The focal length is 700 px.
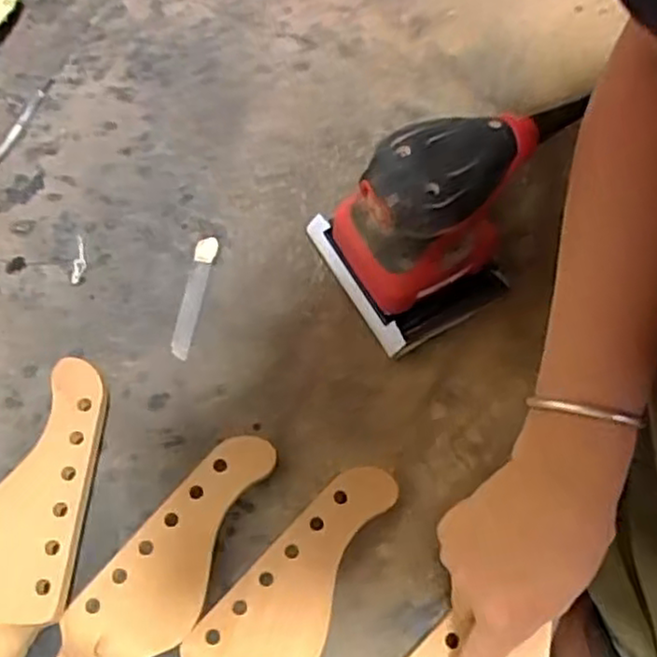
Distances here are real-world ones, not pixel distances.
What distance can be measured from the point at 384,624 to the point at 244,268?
0.28 metres

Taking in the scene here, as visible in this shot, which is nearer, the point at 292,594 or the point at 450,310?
the point at 292,594

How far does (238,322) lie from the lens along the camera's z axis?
0.53 m

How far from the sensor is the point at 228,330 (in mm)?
525

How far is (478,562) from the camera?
1.245ft

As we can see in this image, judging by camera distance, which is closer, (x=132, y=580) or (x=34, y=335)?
(x=132, y=580)

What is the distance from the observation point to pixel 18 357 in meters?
0.50

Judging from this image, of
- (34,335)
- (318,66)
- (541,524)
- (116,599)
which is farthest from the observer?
(318,66)

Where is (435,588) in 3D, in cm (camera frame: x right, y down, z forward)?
(7.0, 17.3, 46.0)

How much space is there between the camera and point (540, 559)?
37.7cm

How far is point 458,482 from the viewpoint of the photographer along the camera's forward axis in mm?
489

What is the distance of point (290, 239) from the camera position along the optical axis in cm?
56.2

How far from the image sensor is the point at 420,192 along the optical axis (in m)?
0.43

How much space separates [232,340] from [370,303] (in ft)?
0.35

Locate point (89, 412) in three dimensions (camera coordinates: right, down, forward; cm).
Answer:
(-16.5, 5.8, 46.4)

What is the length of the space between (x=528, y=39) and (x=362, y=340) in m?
0.33

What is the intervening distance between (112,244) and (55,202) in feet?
0.20

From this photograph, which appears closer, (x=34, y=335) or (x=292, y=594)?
(x=292, y=594)

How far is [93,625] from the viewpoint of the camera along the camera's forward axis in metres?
0.42

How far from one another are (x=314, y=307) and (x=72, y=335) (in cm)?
18.6

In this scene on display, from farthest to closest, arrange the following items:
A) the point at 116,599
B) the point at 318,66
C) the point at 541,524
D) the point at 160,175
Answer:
the point at 318,66, the point at 160,175, the point at 116,599, the point at 541,524

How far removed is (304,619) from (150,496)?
5.31 inches

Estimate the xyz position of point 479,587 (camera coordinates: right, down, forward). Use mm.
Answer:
(80, 139, 375)
